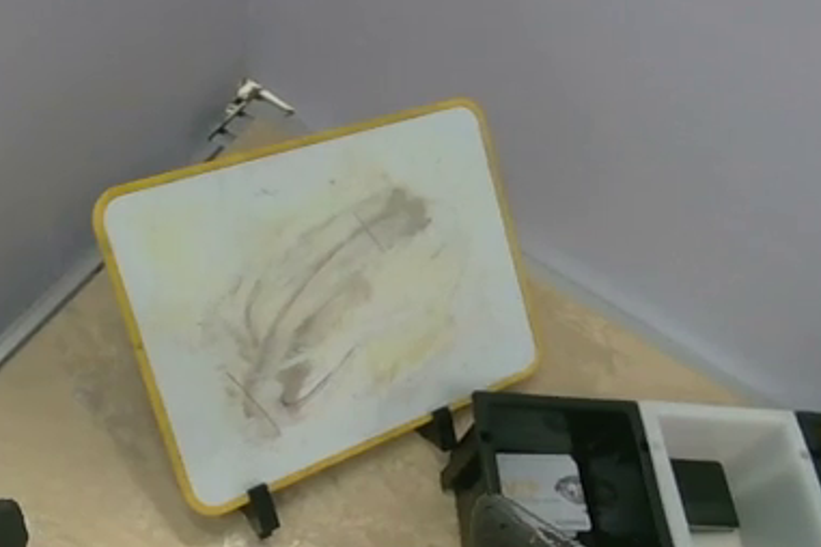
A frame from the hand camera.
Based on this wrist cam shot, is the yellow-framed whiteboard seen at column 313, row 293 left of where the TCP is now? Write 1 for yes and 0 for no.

0

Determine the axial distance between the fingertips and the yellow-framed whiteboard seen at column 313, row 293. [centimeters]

33.6cm

